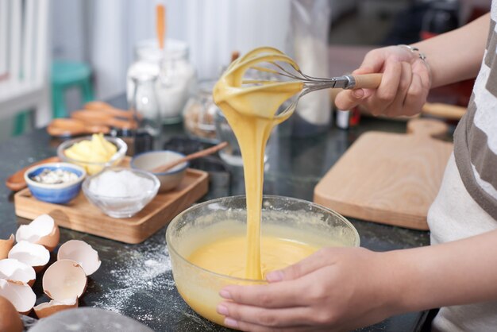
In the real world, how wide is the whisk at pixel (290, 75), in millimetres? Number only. 71
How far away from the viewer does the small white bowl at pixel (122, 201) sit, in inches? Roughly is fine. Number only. 48
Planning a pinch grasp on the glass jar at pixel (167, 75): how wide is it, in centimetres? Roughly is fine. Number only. 13
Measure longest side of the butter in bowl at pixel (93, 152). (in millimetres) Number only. 106
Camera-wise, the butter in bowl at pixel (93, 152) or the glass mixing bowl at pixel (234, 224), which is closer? glass mixing bowl
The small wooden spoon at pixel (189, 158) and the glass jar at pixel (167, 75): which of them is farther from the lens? glass jar
